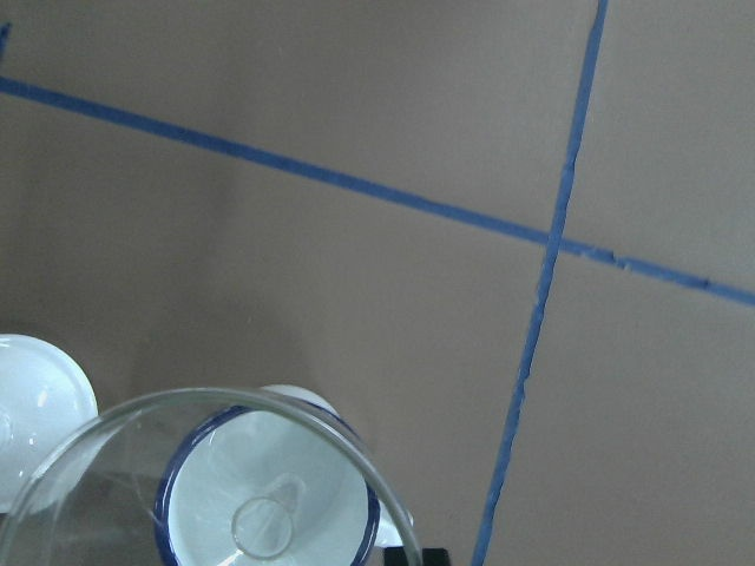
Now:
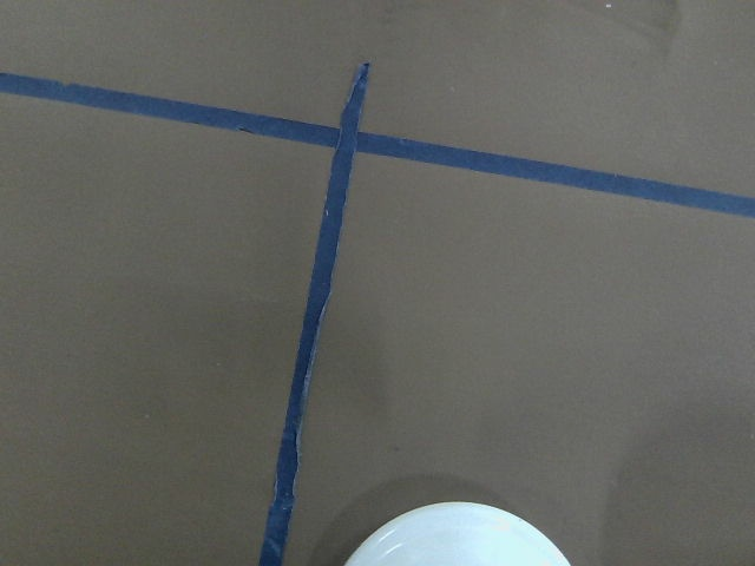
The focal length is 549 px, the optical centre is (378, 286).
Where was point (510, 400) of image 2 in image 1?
[78, 277]
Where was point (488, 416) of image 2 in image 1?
[61, 286]
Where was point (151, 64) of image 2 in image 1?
out of view
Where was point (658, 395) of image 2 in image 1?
[185, 285]
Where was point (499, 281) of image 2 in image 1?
[84, 197]
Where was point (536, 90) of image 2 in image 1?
[137, 65]
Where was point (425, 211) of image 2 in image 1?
[38, 143]
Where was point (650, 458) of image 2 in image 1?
[170, 325]
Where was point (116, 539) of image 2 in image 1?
out of view
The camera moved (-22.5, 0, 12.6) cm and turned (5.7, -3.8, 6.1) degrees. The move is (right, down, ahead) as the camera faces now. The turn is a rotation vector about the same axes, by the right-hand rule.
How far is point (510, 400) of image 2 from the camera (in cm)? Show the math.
Match in image 1: (78, 277)
Lens distortion: small
Corrected for the turn = (78, 277) rotated by (-5.7, 3.8, -6.1) degrees = (126, 360)
Disparity in x = 126 − 510 = -384 px
Pixels from centre = 126 − 378 = -252 px
Depth = (focal length × move right − pixels from centre × move ahead) ÷ disparity = (549 × (-22.5) − (-252) × 12.6) ÷ (-384) = (-12352.5 − (-3175.2)) ÷ (-384) = -9177.3 ÷ (-384) = 23.9 cm
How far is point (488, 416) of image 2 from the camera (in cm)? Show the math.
Match in image 1: (61, 286)
Lens distortion: small
Corrected for the turn = (61, 286) rotated by (-5.7, 3.8, -6.1) degrees = (110, 371)
Disparity in x = 110 − 488 = -378 px
Pixels from centre = 110 − 378 = -268 px
Depth = (focal length × move right − pixels from centre × move ahead) ÷ disparity = (549 × (-22.5) − (-268) × 12.6) ÷ (-378) = (-12352.5 − (-3376.8)) ÷ (-378) = -8975.7 ÷ (-378) = 23.7 cm
